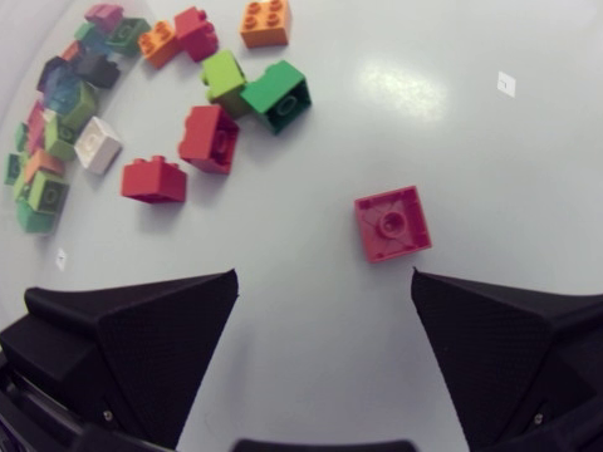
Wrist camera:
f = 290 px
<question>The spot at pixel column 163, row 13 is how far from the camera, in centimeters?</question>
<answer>19.7 centimeters</answer>
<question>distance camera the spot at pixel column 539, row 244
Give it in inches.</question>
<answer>5.3 inches</answer>
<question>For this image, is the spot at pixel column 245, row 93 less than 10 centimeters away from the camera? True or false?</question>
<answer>False</answer>
